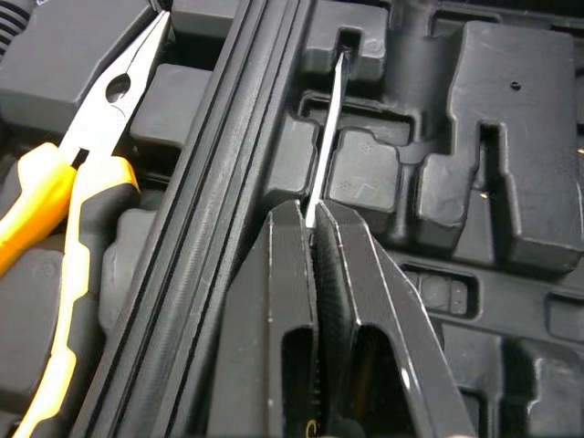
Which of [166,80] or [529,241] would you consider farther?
[166,80]

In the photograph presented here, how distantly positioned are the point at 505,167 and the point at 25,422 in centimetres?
14.5

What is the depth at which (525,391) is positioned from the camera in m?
0.091

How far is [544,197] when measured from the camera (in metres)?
0.104

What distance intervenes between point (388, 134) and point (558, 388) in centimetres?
9.0

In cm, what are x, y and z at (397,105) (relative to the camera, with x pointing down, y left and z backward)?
(-4.2, -3.9, -13.2)

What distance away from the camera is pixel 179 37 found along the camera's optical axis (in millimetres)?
135

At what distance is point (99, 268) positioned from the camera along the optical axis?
0.329 feet

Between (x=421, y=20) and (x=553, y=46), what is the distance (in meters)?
0.050

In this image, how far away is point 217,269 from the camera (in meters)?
0.093

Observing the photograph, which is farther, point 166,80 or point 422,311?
point 166,80

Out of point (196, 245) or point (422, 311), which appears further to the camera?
point (196, 245)

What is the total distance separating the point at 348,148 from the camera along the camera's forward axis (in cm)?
11.2

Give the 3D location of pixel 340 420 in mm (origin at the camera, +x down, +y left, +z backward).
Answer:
(37, -9, -66)

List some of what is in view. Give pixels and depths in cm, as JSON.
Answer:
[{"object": "thin metal shaft", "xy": [328, 128], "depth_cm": 12.0}]

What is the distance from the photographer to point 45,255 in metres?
0.108

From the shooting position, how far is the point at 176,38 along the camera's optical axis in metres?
0.136
